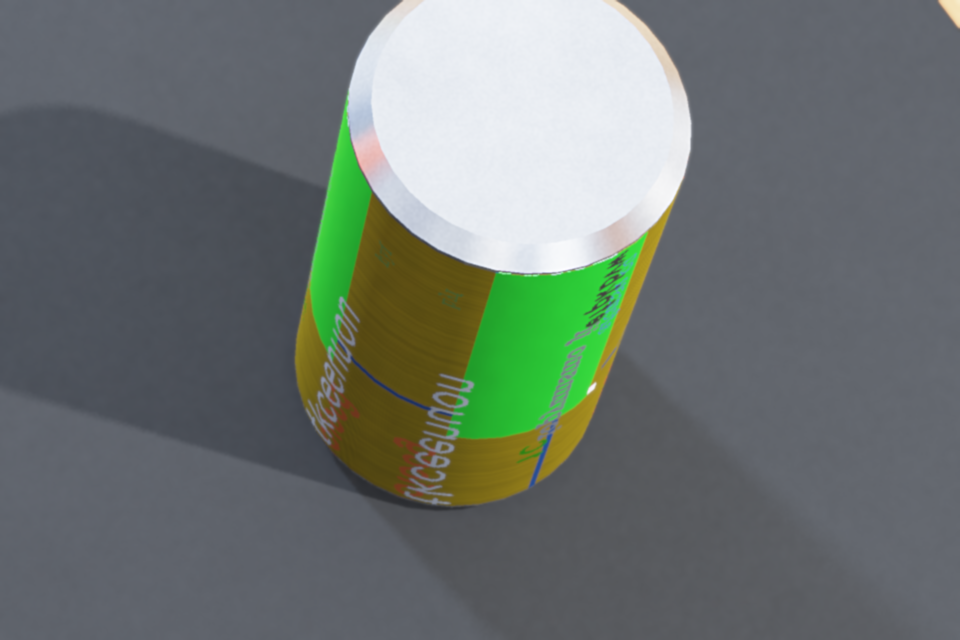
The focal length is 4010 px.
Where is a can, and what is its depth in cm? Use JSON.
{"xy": [485, 239], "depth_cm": 74.8}
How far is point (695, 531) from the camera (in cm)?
86.2
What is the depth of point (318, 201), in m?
0.884
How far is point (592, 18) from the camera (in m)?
0.771
